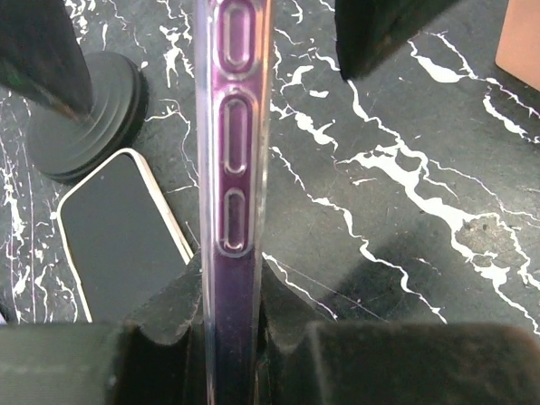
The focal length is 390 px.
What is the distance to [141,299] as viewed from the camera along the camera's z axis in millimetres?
221

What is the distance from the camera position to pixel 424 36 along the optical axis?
227mm

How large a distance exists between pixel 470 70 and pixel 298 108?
0.09 metres

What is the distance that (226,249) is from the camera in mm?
68

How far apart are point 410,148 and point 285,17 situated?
0.13 metres

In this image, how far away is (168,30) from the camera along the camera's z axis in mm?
307

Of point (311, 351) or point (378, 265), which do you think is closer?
point (311, 351)

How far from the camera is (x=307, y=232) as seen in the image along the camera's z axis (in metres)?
0.21

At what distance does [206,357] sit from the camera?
7.7 cm

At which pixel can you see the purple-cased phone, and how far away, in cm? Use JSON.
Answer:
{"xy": [231, 168], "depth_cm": 6.2}

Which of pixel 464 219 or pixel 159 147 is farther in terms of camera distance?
pixel 159 147

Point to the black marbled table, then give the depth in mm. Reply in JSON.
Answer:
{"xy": [423, 195], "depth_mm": 197}

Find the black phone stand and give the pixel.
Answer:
[99, 113]

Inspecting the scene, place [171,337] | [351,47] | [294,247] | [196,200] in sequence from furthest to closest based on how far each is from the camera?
1. [196,200]
2. [294,247]
3. [351,47]
4. [171,337]

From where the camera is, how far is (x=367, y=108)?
224mm

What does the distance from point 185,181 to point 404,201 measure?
0.13 meters

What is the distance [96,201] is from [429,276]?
206mm

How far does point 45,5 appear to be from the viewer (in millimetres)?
71

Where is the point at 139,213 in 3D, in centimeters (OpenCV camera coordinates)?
(-8.2, 0.7, 24.1)

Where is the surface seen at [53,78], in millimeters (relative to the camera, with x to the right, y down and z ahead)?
(-41, -23, 70)
